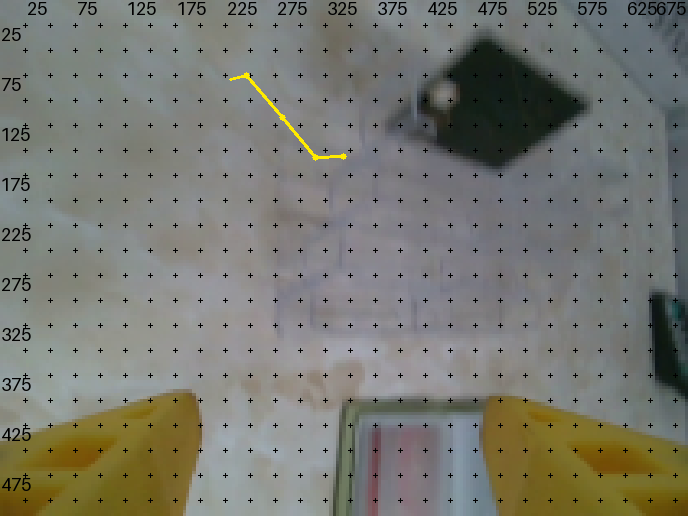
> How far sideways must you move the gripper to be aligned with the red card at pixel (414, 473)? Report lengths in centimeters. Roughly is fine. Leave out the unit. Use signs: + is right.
5
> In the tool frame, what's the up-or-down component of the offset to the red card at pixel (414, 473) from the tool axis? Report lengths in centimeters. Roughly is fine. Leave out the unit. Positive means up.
-15
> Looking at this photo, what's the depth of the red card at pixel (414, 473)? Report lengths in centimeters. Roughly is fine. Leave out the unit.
25
